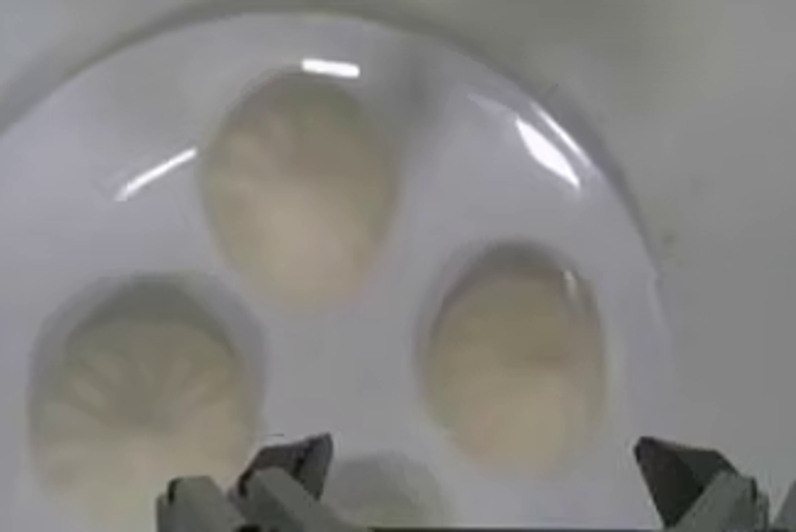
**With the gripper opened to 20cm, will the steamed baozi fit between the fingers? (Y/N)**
Y.

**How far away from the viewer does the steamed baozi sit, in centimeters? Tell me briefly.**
Measured from the camera, the steamed baozi is 33.2cm away.

